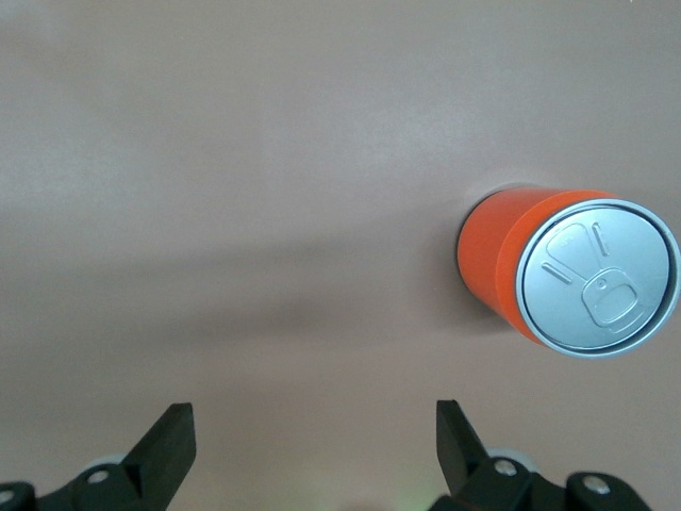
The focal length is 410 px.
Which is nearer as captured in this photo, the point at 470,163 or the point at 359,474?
the point at 470,163

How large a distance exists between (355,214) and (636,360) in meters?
0.491

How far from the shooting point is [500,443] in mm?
666

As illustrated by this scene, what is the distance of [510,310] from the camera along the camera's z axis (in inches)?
17.38

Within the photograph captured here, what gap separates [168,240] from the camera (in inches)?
24.16

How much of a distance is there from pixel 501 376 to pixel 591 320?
25.6 centimetres

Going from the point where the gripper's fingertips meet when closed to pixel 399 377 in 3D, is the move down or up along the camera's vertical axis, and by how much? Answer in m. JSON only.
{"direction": "down", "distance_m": 0.130}

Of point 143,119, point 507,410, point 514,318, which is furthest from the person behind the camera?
point 507,410

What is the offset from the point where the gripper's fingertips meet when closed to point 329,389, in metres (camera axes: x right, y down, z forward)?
(-0.011, 0.150, 0.491)

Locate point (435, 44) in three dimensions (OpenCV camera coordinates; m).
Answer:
(0.125, -0.287, 0.552)

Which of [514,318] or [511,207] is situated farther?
[511,207]

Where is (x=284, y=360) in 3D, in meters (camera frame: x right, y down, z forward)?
(-0.092, 0.162, 0.647)

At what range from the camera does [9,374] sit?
66.3cm

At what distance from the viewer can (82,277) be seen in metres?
0.627

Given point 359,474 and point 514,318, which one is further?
point 359,474

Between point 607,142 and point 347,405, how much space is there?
21.48 inches

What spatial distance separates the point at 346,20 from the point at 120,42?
12.25 inches

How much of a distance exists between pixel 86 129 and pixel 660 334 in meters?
0.906

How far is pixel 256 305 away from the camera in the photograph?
63.0 cm

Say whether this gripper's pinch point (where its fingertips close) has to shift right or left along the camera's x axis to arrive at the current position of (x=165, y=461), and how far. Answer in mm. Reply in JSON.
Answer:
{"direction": "left", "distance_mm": 44}

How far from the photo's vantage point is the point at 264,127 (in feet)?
1.898

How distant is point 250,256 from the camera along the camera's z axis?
616 mm

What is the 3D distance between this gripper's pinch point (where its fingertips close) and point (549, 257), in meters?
0.332

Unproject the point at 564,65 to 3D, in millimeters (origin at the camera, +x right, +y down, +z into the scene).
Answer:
(300, -260, 553)

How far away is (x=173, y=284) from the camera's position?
62.7cm

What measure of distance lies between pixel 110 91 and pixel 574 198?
0.609 meters

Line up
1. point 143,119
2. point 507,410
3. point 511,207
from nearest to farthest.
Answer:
point 511,207 < point 143,119 < point 507,410
